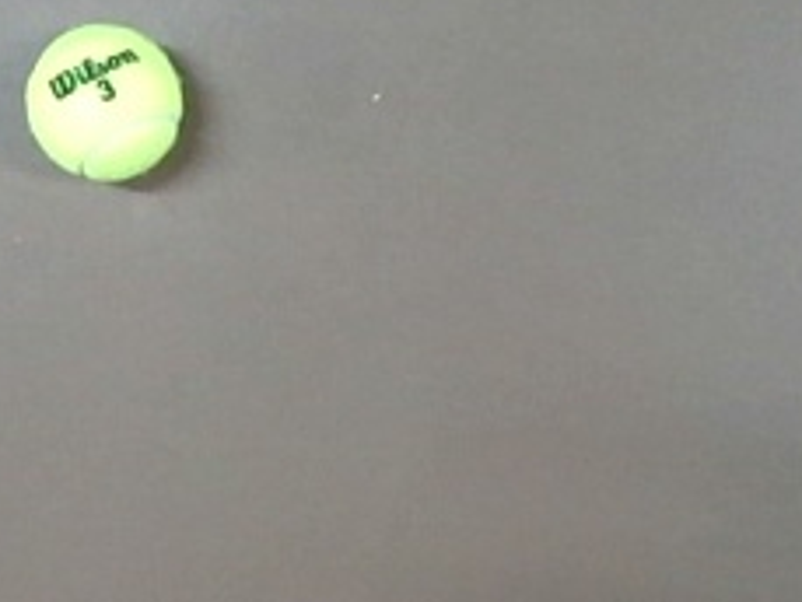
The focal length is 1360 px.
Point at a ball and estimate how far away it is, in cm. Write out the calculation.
Pixel: (106, 96)
Opposite edges: (26, 103), (183, 103)
Size in the image = 183 - 26 = 157 px
True size: about 6.9 cm
Depth = focal length * true size / size in the image = 1360 * 6.9 / 157 = 59.8 cm
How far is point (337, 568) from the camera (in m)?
0.673
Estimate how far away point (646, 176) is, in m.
0.634
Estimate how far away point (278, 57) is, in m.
0.635
